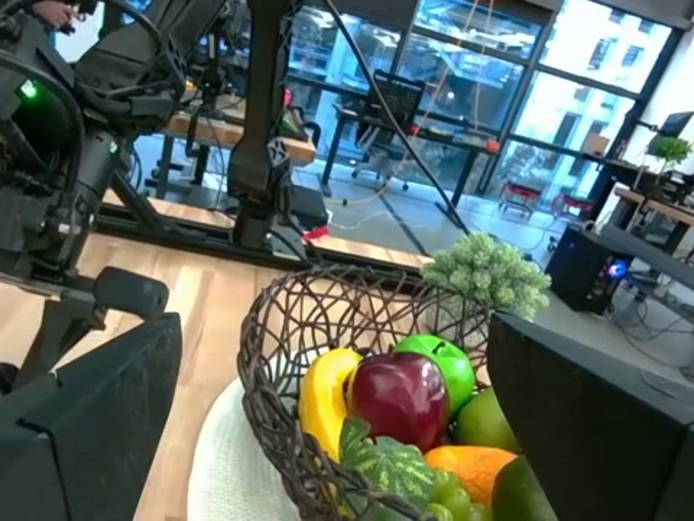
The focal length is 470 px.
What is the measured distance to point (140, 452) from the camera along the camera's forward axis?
8.3 centimetres

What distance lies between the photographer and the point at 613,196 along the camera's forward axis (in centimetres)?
394.0

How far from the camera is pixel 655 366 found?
2.815 meters

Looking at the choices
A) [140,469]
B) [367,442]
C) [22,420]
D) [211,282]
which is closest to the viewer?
[22,420]

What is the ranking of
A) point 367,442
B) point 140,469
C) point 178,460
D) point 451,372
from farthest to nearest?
point 451,372, point 178,460, point 367,442, point 140,469

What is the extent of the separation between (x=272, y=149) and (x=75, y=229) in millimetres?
340

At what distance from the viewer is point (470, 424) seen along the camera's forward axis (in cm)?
38.9

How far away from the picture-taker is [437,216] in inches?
176.78

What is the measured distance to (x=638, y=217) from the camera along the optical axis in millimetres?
3627

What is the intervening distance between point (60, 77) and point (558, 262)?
3566 mm

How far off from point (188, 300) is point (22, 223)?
0.293m

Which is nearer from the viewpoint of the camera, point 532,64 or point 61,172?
point 61,172

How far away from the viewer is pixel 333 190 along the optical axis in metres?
4.310

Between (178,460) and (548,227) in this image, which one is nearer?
(178,460)

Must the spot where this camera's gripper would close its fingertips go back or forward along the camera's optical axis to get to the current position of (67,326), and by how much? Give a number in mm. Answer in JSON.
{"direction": "forward", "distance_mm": 181}

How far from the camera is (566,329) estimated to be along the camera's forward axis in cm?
295.9

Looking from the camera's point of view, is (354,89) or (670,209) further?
(354,89)

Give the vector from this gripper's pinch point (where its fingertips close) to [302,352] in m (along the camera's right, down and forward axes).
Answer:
(-0.043, 0.071, 0.345)

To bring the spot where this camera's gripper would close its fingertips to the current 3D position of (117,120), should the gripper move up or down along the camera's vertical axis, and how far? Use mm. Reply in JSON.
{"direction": "up", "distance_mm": 122}

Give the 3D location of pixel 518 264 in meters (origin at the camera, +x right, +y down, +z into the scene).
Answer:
(0.203, 0.004, 0.587)

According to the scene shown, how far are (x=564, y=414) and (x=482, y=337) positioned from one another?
50.2 centimetres

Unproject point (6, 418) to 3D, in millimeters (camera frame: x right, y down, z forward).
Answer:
(-45, 21, 57)

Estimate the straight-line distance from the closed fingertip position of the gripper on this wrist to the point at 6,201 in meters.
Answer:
0.245

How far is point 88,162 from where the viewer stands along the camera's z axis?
319 mm

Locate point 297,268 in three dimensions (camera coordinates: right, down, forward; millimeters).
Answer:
(-75, 11, 689)

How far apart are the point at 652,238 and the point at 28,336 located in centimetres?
407.6

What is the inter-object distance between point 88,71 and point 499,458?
0.414 metres
